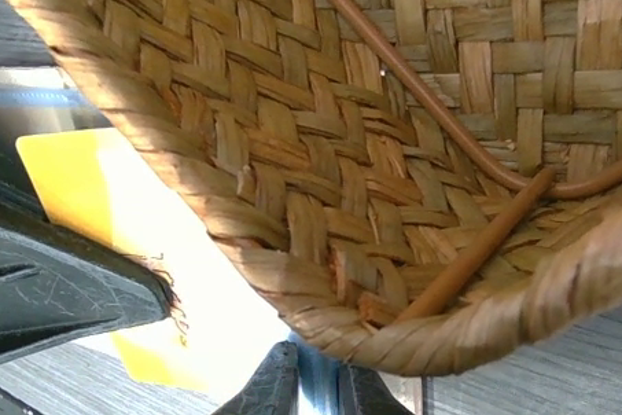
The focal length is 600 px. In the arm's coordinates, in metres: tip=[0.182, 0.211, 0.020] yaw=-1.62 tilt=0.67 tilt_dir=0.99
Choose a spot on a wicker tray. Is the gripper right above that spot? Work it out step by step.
Wicker tray: pixel (566, 51)
Where the gripper would land: (320, 360)
Error right in the picture ≈ 0.043 m
Error up in the picture ≈ 0.077 m
Picture right, in the arm's axes = (cos(yaw), sin(yaw)) = (cos(-1.62), sin(-1.62)) = (-0.049, -0.999)
Picture up, in the arm's axes = (-sin(yaw), cos(yaw)) = (0.999, -0.049)
Move = error right × picture right + error up × picture up = 0.043 × (-0.049, -0.999) + 0.077 × (0.999, -0.049) = (0.075, -0.047) m
Target = tip + move = (0.182, 0.211) + (0.075, -0.047) = (0.257, 0.164) m
Distance to move = √(0.075² + (-0.047)²) = 0.089 m
Lined up (within 0.02 m)? 0.089 ≥ 0.02, so no
